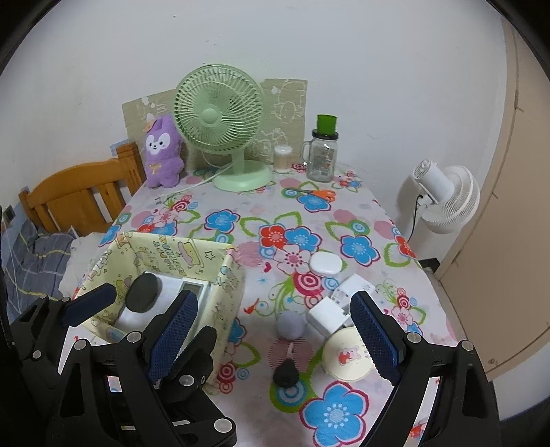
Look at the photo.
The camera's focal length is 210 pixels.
Q: Please estimate how far the black disc @ (143,294) lies from the purple plush @ (163,151). Give it in metres.
A: 0.425 meters.
Q: Is it the grey ball @ (291,326) or the round tin @ (347,358) that's farther from the camera?
A: The grey ball.
Q: Depth check: which is nearer the camera, the flowered tablecloth @ (241,220) or the black disc @ (143,294)?
A: The black disc.
Q: Determine the distance from the white fan @ (447,192) to the green fan @ (220,117). Give it in metres.
A: 0.747 meters.
